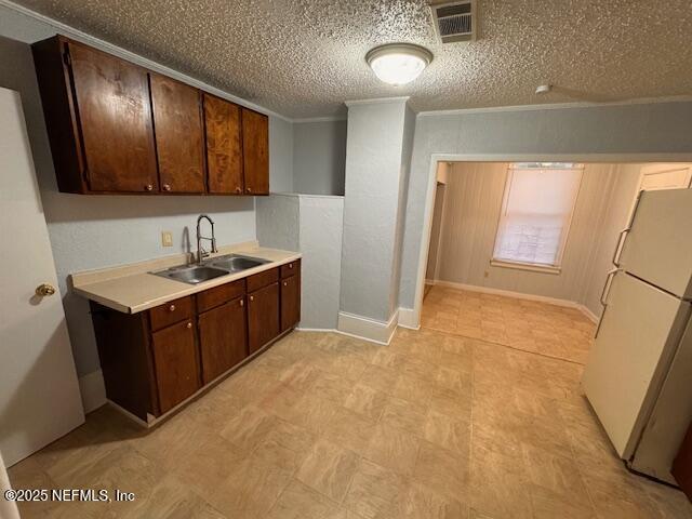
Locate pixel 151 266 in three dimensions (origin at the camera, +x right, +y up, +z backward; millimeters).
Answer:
(-1498, -54, -2207)

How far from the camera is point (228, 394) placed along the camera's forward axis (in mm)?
2209

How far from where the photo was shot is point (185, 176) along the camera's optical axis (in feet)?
6.76

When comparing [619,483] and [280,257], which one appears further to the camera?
[280,257]

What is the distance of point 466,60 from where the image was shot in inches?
70.1

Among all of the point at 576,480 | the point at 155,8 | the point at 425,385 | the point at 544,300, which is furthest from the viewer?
the point at 544,300

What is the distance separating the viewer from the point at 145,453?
5.56 ft

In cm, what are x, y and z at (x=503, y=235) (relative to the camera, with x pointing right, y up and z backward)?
(258, 40, -468)

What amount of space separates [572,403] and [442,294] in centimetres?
252

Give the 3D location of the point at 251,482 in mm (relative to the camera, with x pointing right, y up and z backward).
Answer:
(-518, -1223, -1566)

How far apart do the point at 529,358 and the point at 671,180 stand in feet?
7.35

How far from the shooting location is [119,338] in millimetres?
1789

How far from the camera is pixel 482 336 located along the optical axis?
3.34 meters

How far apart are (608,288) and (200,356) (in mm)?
3122

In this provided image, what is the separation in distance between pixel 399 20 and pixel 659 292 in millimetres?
2090

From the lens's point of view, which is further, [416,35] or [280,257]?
[280,257]

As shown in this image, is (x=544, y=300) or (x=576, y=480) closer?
(x=576, y=480)

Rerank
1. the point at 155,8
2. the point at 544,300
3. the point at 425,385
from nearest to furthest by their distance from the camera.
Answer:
the point at 155,8 → the point at 425,385 → the point at 544,300

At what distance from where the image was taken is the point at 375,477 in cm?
162

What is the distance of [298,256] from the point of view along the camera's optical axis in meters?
2.96

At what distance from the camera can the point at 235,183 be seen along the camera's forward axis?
2469 mm

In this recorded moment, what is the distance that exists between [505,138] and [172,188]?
2.86 meters

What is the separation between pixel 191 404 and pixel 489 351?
9.16 ft
